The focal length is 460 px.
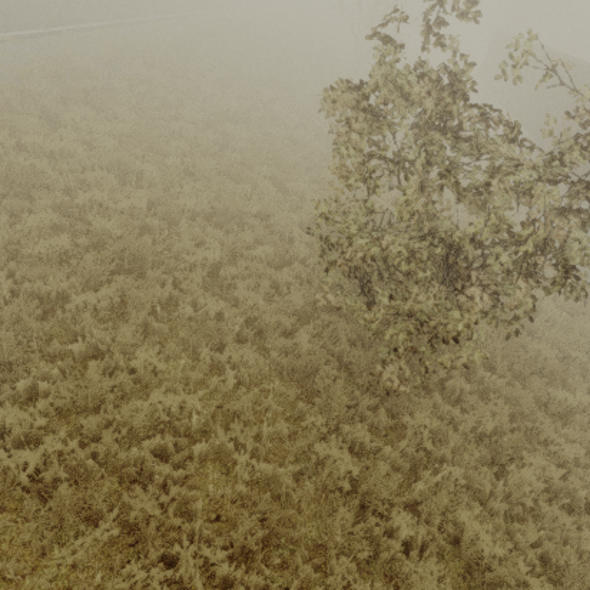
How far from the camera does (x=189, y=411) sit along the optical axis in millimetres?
6696

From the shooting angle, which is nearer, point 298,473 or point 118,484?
point 118,484

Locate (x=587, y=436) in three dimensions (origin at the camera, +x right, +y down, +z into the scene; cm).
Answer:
(512, 244, 768)

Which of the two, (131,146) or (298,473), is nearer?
(298,473)

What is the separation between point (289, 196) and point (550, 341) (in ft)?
23.9

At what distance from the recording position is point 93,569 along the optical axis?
202 inches

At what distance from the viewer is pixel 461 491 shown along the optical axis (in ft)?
22.0

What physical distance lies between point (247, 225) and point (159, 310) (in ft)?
11.4

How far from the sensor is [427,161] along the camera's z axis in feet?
19.4

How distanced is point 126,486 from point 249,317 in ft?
10.2

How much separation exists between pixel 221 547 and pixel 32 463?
2135mm

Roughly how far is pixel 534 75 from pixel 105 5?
21.8 m

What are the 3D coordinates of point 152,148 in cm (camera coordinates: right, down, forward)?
(-351, -376, 1177)

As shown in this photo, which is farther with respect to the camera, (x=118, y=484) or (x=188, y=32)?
(x=188, y=32)

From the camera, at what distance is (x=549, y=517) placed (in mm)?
6371

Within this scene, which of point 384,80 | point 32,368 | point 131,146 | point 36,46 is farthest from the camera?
point 36,46

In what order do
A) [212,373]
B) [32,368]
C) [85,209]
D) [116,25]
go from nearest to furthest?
1. [32,368]
2. [212,373]
3. [85,209]
4. [116,25]

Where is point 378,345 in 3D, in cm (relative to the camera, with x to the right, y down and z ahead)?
(154, 87, 822)

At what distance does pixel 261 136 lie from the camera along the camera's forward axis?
1448cm

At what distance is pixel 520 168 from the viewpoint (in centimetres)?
542

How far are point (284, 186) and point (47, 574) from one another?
31.2 feet

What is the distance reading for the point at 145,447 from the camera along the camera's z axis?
5.97 m
